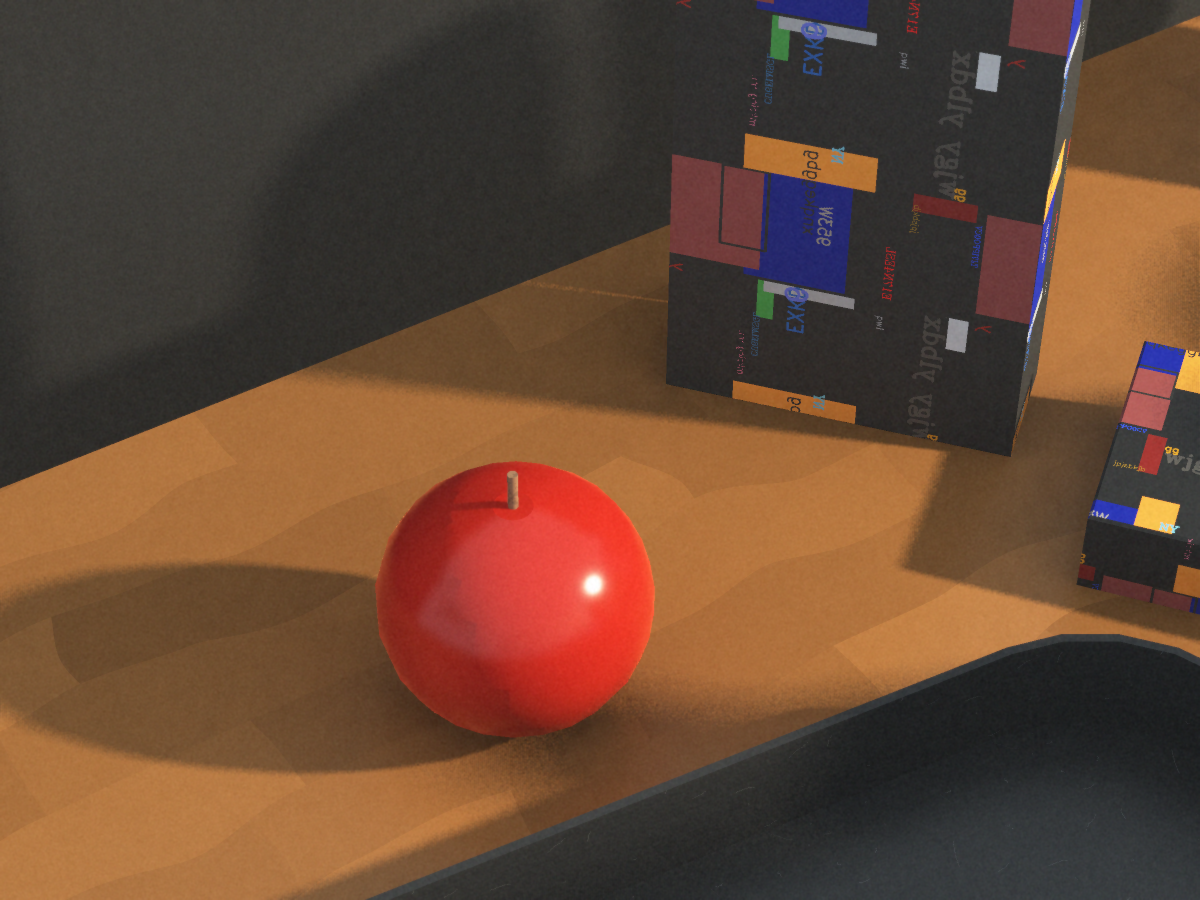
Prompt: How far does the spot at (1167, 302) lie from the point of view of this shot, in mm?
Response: ~825 millimeters

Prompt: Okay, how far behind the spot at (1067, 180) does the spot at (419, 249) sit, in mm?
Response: ~168 millimeters

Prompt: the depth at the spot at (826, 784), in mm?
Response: ~676 millimeters

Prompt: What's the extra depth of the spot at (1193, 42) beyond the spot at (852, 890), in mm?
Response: ~259 millimeters

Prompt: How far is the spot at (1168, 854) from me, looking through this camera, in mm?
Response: ~671 millimeters

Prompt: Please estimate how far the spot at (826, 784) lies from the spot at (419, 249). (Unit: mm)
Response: ~408 millimeters

